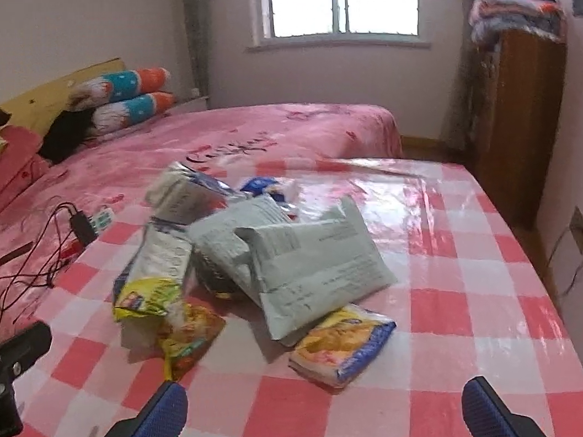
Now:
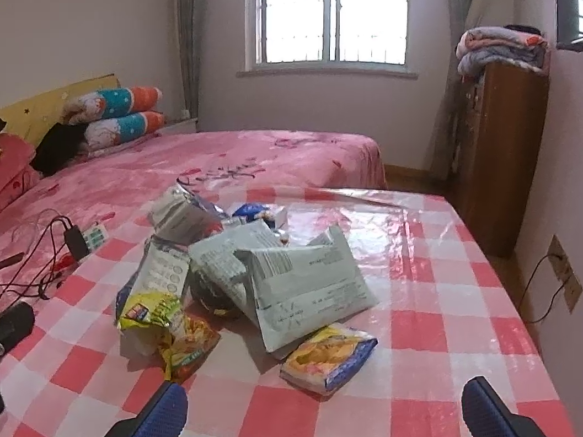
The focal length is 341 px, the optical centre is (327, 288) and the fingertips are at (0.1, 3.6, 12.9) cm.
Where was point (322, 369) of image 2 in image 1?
[334, 358]
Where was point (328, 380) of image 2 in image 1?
[340, 371]
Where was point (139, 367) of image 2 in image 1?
[140, 358]
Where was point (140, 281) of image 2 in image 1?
[138, 267]
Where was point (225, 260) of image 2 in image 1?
[228, 240]
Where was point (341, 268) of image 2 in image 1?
[355, 244]
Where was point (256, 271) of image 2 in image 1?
[259, 250]
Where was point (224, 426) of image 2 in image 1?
[228, 423]
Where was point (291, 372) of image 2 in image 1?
[300, 361]
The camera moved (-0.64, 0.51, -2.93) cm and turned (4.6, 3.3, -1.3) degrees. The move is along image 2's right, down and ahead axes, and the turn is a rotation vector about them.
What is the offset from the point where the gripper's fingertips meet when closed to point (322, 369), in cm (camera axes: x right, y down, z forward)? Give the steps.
In image 1: (334, 358)
Lens distortion: small
Without the rotation = (334, 358) rotated by (-4.6, -3.3, 1.3) degrees = (312, 387)
Parallax in y = 387 - 369 = 18 px
Pixels from centre = 387 - 288 = 99 px
Depth = (focal length * move down - pixels from centre * move ahead) / parallax = (341 * 0.51 - 99 * (-2.93)) / 18 = (173.91 - (-290.07)) / 18 = 463.98 / 18 = 25.8 cm
Right of the camera = (x - centre x) * depth / focal length = (322 - 327) * 25.8 / 341 = -0.4 cm
Down from the camera = (y - centre y) * depth / focal length = (369 - 288) * 25.8 / 341 = 6.1 cm
From the fingertips = (right, down, depth) - fingertips = (-0.4, 6.1, 25.8) - (0.1, 3.6, 12.9) = (-0.5, 2.5, 12.9) cm
Between the fingers? no
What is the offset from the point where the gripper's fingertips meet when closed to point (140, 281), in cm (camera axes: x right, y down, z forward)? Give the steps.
In image 1: (138, 267)
Lens distortion: noticeable, but triangulation still works here
Without the rotation = (138, 267) rotated by (-4.6, -3.3, 1.3) degrees = (112, 290)
Parallax in x = 112 - 140 = -28 px
Pixels from centre = 112 - 327 = -215 px
Depth = (focal length * move right - pixels from centre * move ahead) / parallax = (341 * (-0.64) - (-215) * (-2.93)) / (-28) = (-218.24 - 629.95) / (-28) = -848.19 / (-28) = 30.3 cm
Right of the camera: about -18.7 cm
Down from the camera: about -0.7 cm
From the fingertips = (right, down, depth) - fingertips = (-18.7, -0.7, 30.3) - (0.1, 3.6, 12.9) = (-18.8, -4.3, 17.4) cm
Between the fingers? no
